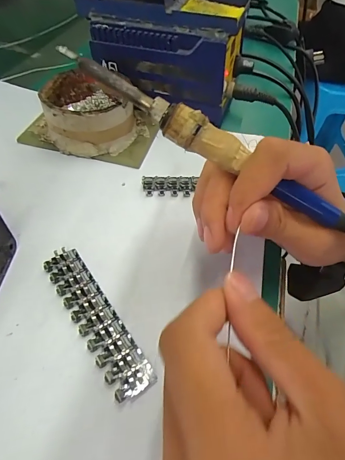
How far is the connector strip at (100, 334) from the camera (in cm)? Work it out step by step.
Opposite edges: (61, 249), (141, 394)
True size ≈ 10.6 cm
Size in pixels = √((141 − 61)² + (394 − 249)²) = 166 px
Focal length ≈ 310 px
Distance from the camera = focal length × true size / size in pixels = 310 × 10.6 / 166 = 19.8 cm
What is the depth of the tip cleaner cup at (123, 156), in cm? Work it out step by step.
Opposite edges: (38, 93), (151, 145)
True size ≈ 12.2 cm
Size in pixels = √((151 − 38)² + (145 − 93)²) = 124 px
Distance from the camera = focal length × true size / size in pixels = 310 × 12.2 / 124 = 30.5 cm
